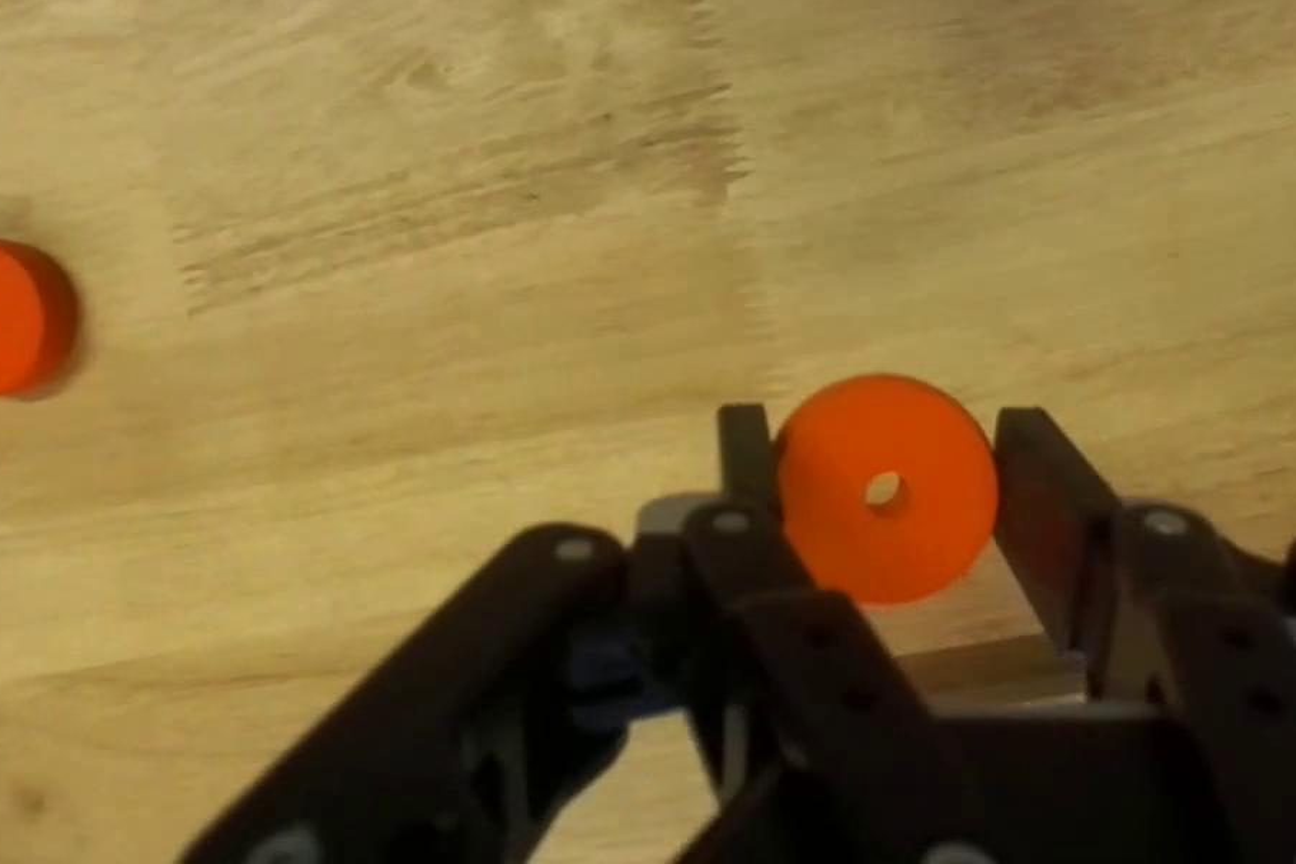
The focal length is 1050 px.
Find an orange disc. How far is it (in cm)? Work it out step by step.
Position in the image: (888, 476)
Edges: (873, 374), (903, 602)
Span in the image = sqrt((903 - 873)^2 + (602 - 374)^2) = 230 px
Actual span: about 3.6 cm
Depth = focal length * actual span / span in the image = 1050 * 3.6 / 230 = 16.4 cm
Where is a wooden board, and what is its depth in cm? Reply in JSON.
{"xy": [519, 144], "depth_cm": 23.3}
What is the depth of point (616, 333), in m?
0.234
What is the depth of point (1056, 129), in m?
0.218
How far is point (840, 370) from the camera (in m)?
0.228
